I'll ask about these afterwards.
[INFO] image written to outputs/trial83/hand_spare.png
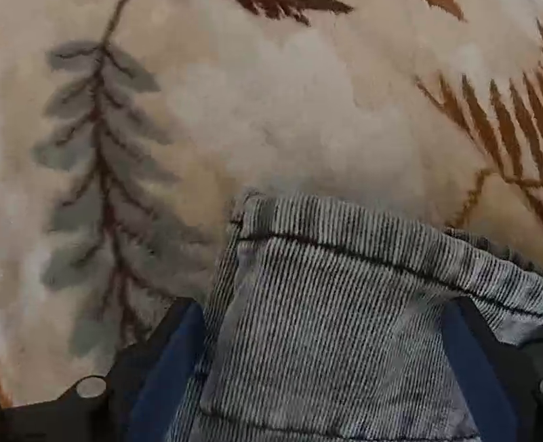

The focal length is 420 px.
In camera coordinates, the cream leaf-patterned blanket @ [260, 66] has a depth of 16 cm.
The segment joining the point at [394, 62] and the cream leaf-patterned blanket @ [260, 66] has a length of 6 cm.
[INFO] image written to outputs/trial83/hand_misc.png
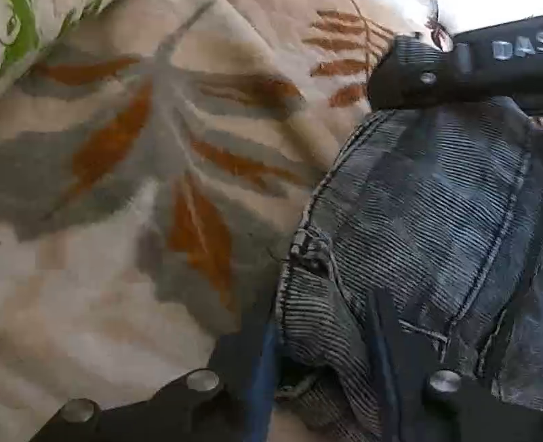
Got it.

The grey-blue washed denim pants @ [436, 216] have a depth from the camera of 12 cm.
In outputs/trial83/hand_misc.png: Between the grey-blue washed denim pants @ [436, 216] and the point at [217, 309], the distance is 7 cm.
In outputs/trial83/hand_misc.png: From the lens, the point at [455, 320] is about 12 cm away.
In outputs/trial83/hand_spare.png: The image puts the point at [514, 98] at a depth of 19 cm.
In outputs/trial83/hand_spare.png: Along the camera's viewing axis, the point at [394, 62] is 18 cm out.
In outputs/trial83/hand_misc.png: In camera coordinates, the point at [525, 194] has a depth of 13 cm.
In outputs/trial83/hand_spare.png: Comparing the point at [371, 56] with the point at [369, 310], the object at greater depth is the point at [371, 56].
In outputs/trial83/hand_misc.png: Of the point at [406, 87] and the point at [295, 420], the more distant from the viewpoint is the point at [406, 87].
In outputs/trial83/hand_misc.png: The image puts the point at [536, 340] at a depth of 13 cm.
